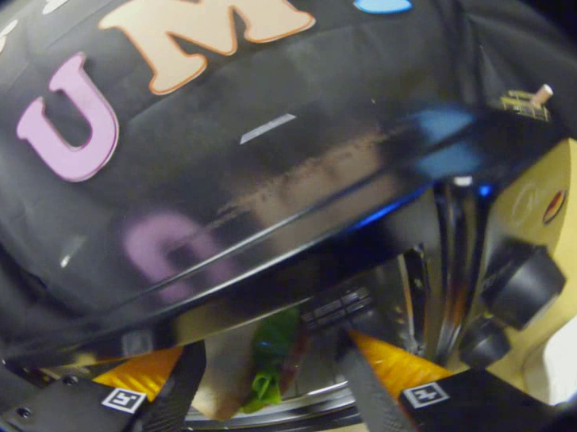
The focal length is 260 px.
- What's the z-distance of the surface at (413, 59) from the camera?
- Depth: 42.9 centimetres.
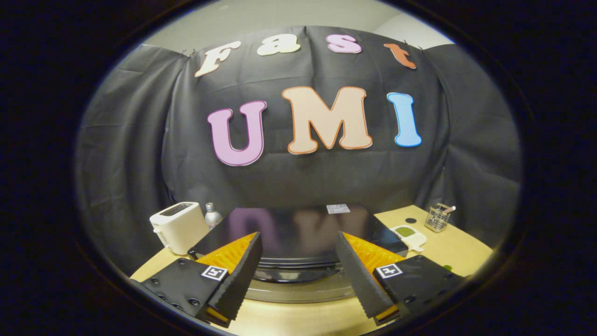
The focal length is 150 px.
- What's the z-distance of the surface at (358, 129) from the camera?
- Depth: 57.7 centimetres.
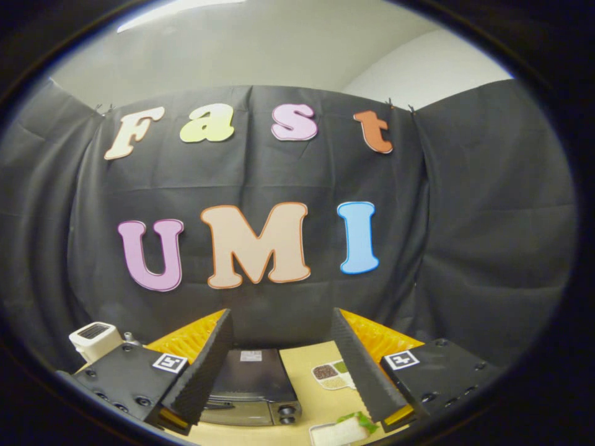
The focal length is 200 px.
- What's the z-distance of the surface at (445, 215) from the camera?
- Depth: 77.1 centimetres.
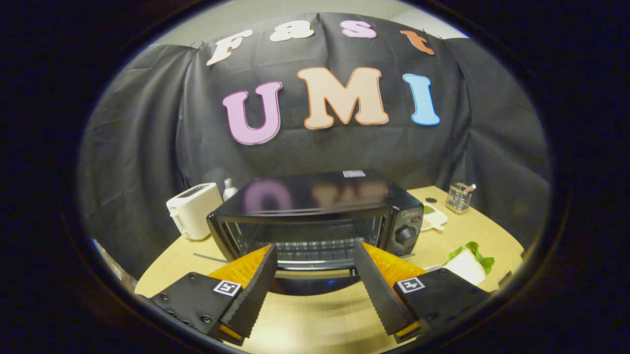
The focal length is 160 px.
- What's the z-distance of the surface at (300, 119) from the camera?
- Depth: 59.6 centimetres.
